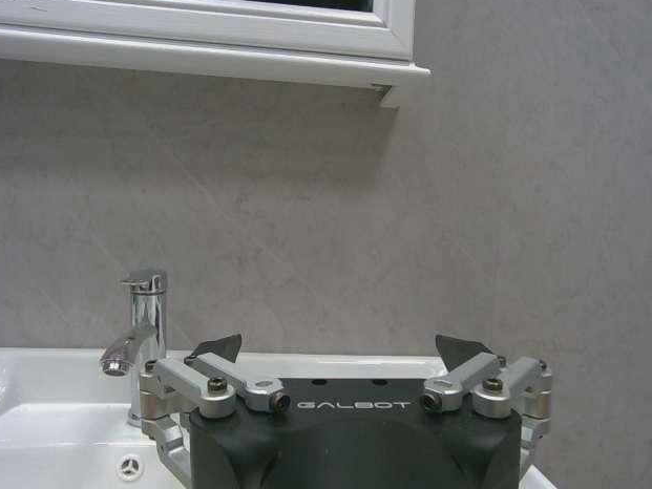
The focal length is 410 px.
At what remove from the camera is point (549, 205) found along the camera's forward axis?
616 millimetres

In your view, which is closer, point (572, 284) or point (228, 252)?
point (228, 252)

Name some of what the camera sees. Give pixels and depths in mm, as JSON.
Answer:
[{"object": "tap", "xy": [141, 330], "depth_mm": 461}]

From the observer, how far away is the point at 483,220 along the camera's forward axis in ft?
1.990

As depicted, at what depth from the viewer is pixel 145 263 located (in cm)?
55.7

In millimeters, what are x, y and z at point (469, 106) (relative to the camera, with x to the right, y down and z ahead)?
(209, -201, 596)

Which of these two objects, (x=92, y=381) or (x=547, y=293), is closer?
(x=92, y=381)

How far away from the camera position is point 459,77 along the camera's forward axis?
1.942 feet

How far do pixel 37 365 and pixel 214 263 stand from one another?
0.265 metres

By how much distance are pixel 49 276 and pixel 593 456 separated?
2.820 ft

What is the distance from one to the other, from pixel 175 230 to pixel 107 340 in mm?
181

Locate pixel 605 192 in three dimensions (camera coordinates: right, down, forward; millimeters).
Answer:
(427, -80, 625)

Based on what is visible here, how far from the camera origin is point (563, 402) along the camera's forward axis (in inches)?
24.95

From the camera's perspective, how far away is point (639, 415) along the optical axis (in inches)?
25.53

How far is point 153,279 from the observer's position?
1.544 feet

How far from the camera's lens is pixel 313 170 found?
0.576m

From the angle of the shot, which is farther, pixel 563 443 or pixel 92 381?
pixel 563 443

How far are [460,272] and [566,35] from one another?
0.385 metres
